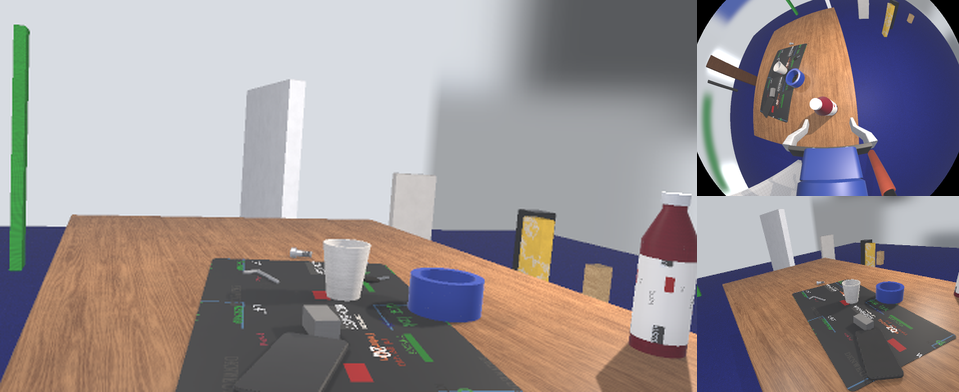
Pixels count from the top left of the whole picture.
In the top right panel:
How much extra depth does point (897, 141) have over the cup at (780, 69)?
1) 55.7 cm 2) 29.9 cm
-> 2) 29.9 cm
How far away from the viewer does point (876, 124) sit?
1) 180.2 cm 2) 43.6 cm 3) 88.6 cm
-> 3) 88.6 cm
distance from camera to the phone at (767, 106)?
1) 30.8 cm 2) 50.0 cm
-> 2) 50.0 cm
